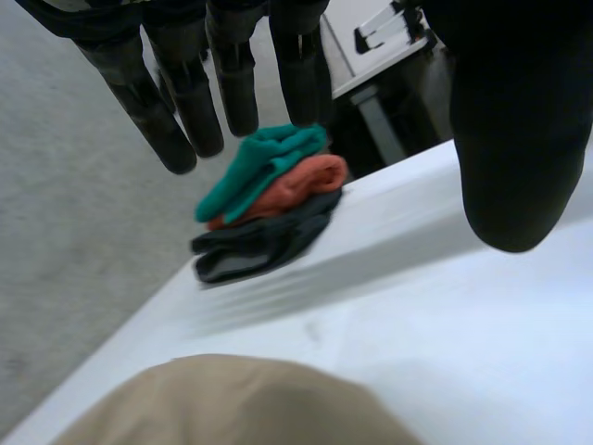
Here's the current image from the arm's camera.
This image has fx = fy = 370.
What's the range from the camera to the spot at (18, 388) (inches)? 21.7 in
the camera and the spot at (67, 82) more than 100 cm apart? Nope
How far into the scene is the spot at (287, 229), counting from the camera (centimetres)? 50.1 cm
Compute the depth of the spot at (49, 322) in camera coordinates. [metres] 0.611 m
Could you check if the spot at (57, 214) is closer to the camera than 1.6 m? Yep
